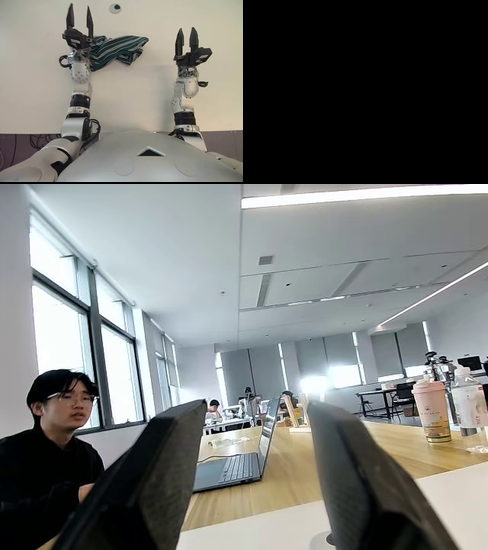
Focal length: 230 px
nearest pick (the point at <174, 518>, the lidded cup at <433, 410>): the point at <174, 518>
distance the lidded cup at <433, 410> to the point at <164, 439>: 720 mm
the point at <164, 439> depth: 65 mm
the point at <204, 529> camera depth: 361 mm
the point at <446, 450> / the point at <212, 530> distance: 553 mm
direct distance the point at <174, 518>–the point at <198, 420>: 33 mm
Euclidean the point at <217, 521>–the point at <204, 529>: 33 mm
